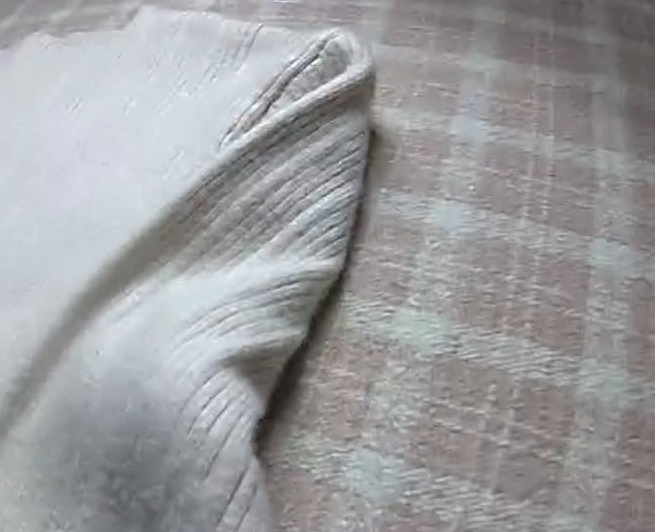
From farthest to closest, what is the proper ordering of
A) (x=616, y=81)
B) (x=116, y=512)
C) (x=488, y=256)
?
(x=616, y=81), (x=488, y=256), (x=116, y=512)

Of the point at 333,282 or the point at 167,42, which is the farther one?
the point at 167,42

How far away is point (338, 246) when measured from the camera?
162mm

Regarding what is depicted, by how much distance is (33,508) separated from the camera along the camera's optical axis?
126 mm

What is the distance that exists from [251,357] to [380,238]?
53 mm

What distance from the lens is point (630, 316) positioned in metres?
0.14

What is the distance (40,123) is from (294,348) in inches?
6.14

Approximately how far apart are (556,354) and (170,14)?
216 millimetres

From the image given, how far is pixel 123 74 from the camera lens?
0.24 meters

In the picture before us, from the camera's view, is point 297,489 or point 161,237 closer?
point 297,489

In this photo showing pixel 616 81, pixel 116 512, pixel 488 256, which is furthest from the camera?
pixel 616 81

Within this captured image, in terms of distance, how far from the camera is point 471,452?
129 millimetres

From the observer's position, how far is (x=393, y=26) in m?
0.23

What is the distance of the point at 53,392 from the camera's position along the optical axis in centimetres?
14.3

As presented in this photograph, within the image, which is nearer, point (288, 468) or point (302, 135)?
point (288, 468)

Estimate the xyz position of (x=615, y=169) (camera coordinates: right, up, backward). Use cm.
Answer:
(8.8, 3.3, -17.5)

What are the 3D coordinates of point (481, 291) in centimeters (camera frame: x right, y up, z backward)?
(3.9, -0.5, -15.4)

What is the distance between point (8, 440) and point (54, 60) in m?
0.19

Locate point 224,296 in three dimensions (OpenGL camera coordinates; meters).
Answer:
(-0.025, -0.007, -0.147)

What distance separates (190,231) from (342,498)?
0.08 meters

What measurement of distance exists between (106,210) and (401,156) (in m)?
0.09

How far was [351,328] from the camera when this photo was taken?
0.501 ft

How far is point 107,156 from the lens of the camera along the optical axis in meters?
0.20
